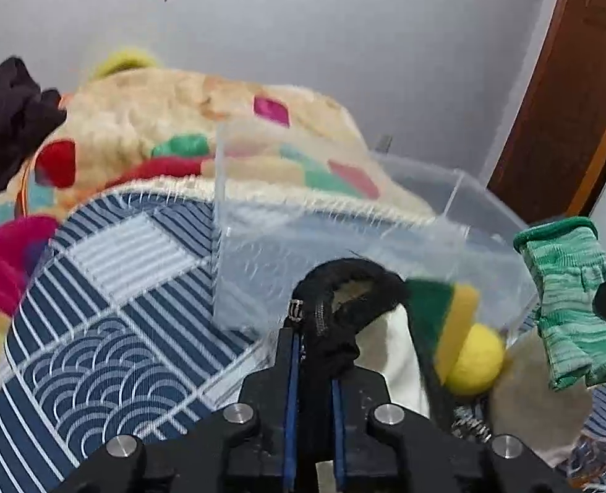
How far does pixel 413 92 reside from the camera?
178.8cm

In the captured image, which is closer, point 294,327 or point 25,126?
point 294,327

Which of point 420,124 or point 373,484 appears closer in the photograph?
point 373,484

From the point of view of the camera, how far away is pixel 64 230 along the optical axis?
0.869 ft

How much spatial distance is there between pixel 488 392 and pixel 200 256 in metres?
0.220

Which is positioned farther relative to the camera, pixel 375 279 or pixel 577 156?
pixel 577 156

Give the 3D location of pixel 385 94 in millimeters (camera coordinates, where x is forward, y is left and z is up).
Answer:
(1750, -405, 753)

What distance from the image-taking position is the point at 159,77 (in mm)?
725

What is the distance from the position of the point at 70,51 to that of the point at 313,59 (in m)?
1.038

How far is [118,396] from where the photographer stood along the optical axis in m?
0.162

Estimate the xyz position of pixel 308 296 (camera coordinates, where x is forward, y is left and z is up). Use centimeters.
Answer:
(13.0, -0.2, -1.7)

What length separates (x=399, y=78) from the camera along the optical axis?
1.716 m

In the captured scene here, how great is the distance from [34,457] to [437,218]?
1.353 ft

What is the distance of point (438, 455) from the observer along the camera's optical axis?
0.211 feet

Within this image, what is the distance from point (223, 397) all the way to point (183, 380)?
0.023 meters

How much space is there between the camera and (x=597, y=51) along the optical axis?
137.4 centimetres

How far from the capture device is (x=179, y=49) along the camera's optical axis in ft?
4.309

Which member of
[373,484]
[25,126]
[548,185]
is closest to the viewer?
[373,484]

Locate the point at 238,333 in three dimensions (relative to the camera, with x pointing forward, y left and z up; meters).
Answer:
(0.221, 0.038, -0.052)

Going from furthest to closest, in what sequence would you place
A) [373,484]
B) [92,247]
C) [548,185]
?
1. [548,185]
2. [92,247]
3. [373,484]

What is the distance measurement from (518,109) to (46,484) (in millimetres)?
2530

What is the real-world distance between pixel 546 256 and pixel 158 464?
0.193 meters

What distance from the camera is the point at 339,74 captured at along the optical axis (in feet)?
5.288
